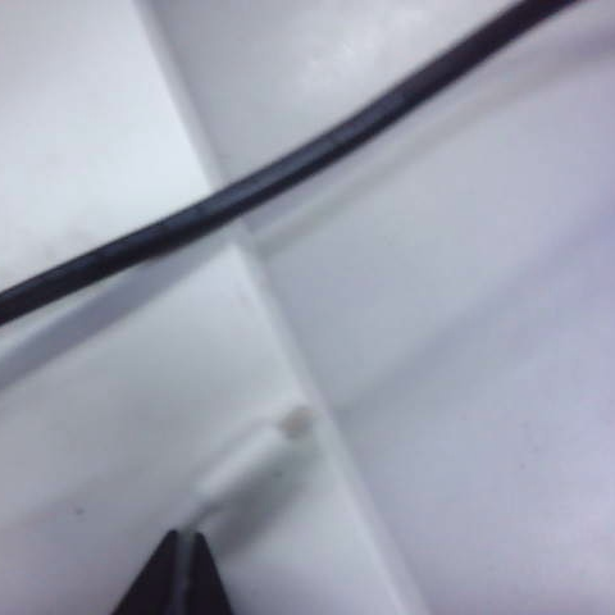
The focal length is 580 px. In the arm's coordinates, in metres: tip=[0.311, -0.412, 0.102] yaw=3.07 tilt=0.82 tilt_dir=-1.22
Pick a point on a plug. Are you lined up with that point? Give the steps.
Plug: pixel (251, 461)
Spot straight below the gripper: (227, 529)
Offset right in the picture ≈ 0.005 m
Offset up in the picture ≈ 0.012 m
Picture right, in the arm's axes = (cos(yaw), sin(yaw)) = (cos(3.07), sin(3.07)) = (-0.997, 0.072)
Picture up, in the arm's axes = (-sin(yaw), cos(yaw)) = (-0.072, -0.997)
Move = offset right × picture right + offset up × picture up = 0.005 × (-0.997, 0.072) + 0.012 × (-0.072, -0.997) = (-0.006, -0.012) m
Target = tip + move = (0.311, -0.412) + (-0.006, -0.012) = (0.305, -0.424) m
Distance to move = √((-0.006)² + (-0.012)²) = 0.013 m
Lined up (within 0.02 m)? 0.013 < 0.02, so yes
